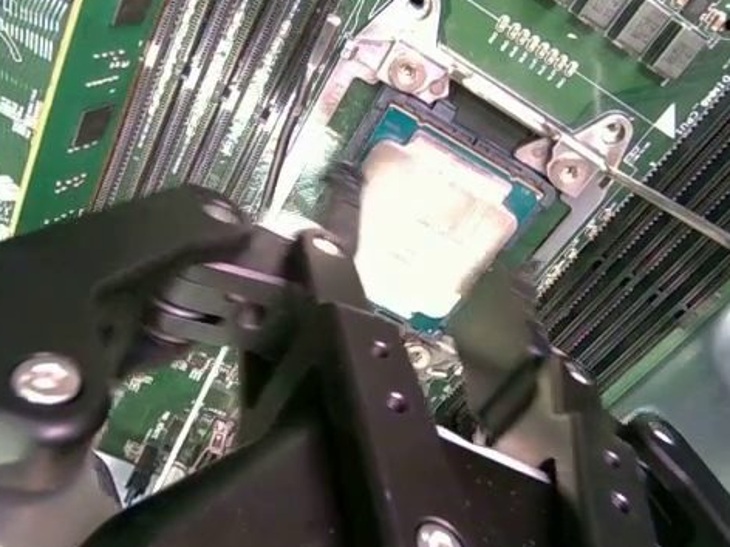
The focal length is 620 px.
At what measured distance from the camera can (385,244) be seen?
0.161m

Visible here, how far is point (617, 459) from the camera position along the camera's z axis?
0.092 metres

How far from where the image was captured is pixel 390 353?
8.5 centimetres

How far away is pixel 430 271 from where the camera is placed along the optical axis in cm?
16.5

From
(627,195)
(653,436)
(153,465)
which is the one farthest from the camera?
(153,465)

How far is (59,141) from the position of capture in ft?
0.431

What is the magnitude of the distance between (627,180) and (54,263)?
11.9 centimetres

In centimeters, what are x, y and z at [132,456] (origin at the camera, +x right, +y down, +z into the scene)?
(-8.7, 6.8, 22.6)

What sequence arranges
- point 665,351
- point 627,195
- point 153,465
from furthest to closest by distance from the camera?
point 153,465 → point 665,351 → point 627,195

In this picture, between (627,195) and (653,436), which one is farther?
(627,195)

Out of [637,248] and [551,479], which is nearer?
[551,479]

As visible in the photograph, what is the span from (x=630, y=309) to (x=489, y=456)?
0.345ft

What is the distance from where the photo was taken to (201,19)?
14.0cm

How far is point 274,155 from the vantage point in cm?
15.8

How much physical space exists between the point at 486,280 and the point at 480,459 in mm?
73

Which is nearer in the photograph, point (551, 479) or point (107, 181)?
point (551, 479)

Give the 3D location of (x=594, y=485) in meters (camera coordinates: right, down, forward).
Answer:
(0.032, 0.029, 0.083)

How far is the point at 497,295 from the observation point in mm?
146

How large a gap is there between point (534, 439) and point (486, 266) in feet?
0.216

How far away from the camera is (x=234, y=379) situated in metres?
0.203

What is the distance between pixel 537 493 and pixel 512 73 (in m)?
0.098

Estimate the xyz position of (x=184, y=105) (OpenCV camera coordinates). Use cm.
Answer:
(-4.4, -4.1, 15.1)

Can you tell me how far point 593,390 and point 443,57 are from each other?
80mm
